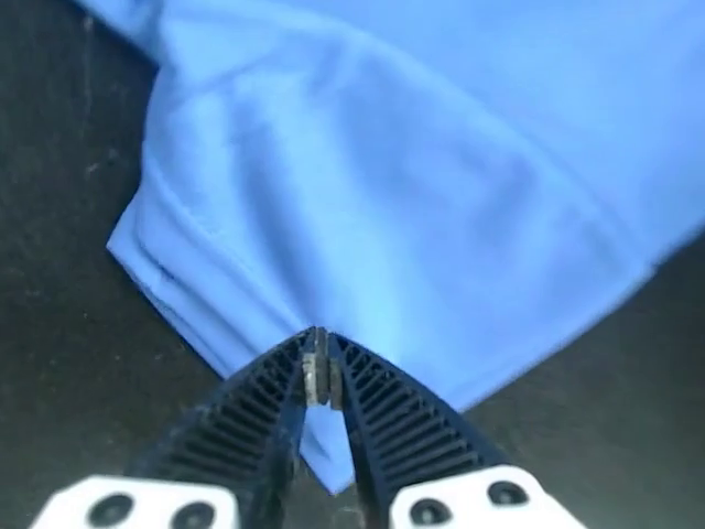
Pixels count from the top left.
Comparing the surface at (72, 433) and the surface at (388, 111), the smaller distance from the camera belongs to the surface at (388, 111).
The surface at (349, 75) appears at a camera distance of 12.7 cm.
The surface at (44, 430) is at a depth of 16.2 cm.
